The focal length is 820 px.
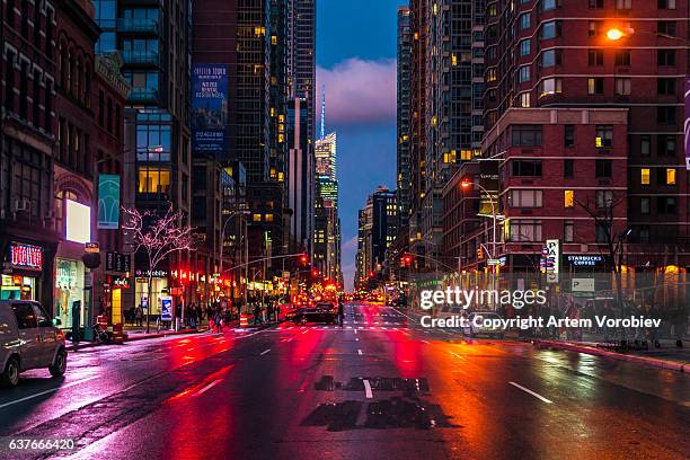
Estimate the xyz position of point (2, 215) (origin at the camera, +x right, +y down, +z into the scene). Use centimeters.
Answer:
(-1578, -65, 3788)

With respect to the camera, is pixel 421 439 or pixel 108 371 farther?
pixel 108 371

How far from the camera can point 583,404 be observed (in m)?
16.4

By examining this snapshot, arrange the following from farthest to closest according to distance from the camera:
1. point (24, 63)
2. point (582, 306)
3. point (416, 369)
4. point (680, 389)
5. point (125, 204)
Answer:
1. point (125, 204)
2. point (582, 306)
3. point (24, 63)
4. point (416, 369)
5. point (680, 389)

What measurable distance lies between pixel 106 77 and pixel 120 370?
37.1 m

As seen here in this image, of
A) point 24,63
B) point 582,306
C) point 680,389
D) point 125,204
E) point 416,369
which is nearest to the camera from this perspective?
point 680,389

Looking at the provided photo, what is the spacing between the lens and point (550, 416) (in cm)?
1447

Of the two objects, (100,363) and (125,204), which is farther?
(125,204)

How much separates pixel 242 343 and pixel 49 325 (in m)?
18.2

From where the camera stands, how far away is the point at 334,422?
44.7 ft

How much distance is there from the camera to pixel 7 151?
39250mm

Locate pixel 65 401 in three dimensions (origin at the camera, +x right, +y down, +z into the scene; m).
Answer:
(-5.54, 3.41, 16.30)

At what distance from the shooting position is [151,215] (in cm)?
7738

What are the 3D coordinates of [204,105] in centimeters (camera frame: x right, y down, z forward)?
(-1310, -1163, 7662)

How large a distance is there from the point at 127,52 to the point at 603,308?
52532 millimetres

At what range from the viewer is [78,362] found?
90.7ft

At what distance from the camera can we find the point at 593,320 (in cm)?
4878

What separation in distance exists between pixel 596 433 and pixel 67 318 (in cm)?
4312

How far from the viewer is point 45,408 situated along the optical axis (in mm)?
15281

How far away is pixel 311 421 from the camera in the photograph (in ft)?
45.0

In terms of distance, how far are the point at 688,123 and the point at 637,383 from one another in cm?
681

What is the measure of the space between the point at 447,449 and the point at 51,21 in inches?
1613

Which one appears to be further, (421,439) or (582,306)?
(582,306)
